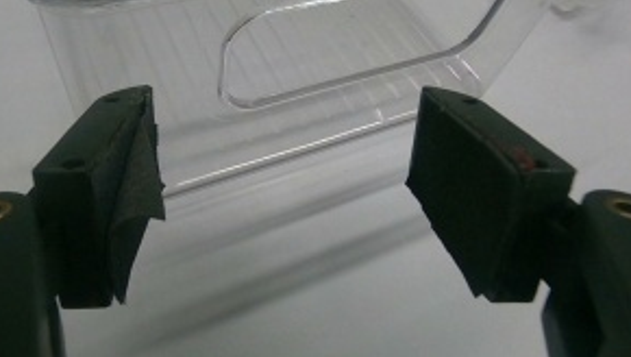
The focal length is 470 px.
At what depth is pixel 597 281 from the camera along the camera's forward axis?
7.0 centimetres

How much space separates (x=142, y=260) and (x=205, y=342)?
31mm

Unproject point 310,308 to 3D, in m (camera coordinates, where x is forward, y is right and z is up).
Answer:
(0.143, -0.002, -0.038)

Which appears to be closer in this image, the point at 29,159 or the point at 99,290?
the point at 99,290

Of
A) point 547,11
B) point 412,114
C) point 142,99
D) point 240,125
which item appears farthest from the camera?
point 547,11

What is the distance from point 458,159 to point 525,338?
8.6 centimetres

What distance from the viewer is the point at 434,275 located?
0.157m

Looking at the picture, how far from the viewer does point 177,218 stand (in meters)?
0.147

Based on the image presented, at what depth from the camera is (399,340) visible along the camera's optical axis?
0.144 m

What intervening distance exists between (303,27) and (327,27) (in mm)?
11

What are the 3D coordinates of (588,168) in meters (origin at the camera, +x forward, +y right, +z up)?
(0.195, 0.105, 0.004)

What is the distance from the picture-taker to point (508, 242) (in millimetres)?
85

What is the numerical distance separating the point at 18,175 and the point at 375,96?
5.16 inches

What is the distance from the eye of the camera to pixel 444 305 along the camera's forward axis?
0.153 metres

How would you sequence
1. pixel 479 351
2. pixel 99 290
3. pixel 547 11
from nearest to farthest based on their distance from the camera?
pixel 99 290, pixel 479 351, pixel 547 11

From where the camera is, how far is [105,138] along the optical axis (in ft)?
0.260

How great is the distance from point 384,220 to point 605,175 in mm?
96

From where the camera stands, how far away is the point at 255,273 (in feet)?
0.474

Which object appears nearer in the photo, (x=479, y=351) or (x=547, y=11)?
(x=479, y=351)

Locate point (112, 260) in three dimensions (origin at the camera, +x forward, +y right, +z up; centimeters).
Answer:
(7.8, -3.5, -1.4)

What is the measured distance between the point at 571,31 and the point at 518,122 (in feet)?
0.250

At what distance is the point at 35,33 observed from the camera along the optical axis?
171 millimetres

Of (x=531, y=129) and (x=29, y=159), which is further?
(x=531, y=129)
